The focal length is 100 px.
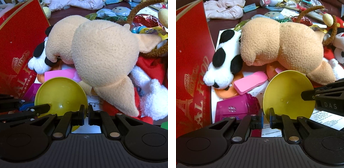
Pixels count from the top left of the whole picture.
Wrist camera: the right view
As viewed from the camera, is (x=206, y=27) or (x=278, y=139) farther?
(x=206, y=27)

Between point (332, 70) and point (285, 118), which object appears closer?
point (285, 118)

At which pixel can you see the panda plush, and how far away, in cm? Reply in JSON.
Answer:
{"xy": [225, 58], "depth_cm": 20.3}

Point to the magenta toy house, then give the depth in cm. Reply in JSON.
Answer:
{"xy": [236, 108], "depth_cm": 21.1}

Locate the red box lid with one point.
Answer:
[182, 72]

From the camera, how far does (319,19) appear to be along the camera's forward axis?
22.20 inches

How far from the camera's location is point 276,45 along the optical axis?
16.5 centimetres

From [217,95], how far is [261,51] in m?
0.160

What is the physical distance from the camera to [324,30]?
220mm

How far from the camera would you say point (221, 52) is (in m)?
0.199

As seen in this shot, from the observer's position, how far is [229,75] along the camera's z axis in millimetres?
214

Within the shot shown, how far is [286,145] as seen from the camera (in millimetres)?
50

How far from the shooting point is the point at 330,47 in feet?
0.697

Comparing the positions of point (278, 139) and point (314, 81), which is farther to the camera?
point (314, 81)

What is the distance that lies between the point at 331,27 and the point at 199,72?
0.390 metres

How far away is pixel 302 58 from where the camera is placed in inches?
6.11

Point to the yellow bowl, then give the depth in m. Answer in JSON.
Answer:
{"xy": [288, 94], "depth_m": 0.173}

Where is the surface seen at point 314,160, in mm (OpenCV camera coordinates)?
(30, 43, 34)

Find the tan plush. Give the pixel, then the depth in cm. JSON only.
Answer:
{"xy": [281, 44], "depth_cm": 16.3}

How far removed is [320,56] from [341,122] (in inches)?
8.57

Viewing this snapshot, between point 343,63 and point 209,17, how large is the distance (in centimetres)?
83.3

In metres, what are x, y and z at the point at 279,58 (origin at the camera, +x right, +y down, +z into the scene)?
(0.038, -0.052, 0.188)
